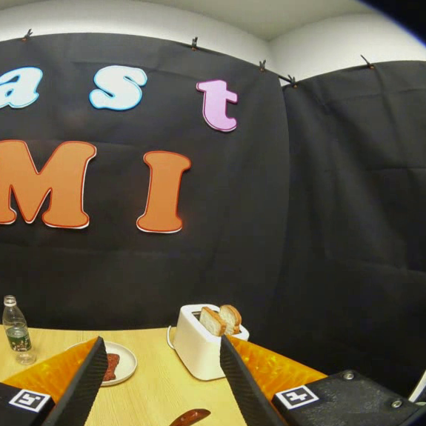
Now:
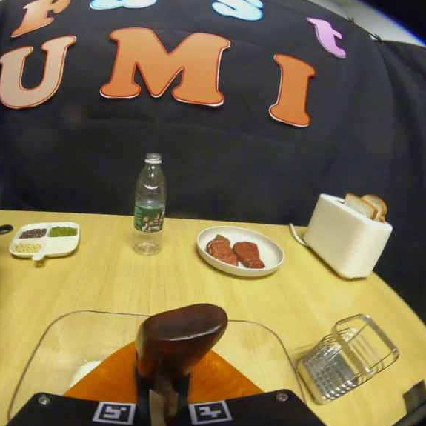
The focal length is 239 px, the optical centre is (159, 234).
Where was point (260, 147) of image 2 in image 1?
[128, 259]
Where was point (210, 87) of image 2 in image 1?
[75, 208]
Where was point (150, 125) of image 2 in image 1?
[28, 248]
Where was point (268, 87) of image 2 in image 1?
[136, 195]
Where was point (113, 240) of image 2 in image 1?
[2, 349]
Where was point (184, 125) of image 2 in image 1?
[56, 248]
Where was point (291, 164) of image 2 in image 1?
[164, 269]
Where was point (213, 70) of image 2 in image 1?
[78, 188]
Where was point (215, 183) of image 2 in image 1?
[89, 296]
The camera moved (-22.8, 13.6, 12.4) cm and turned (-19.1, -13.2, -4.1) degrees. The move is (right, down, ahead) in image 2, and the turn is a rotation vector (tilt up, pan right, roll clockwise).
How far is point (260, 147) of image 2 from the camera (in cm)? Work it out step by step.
In image 1: (128, 259)
Lens distortion: too large to triangulate
Estimated depth ≈ 64.4 cm
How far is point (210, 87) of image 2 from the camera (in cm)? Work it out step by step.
In image 1: (75, 208)
Lens distortion: too large to triangulate
Estimated depth ≈ 55.4 cm
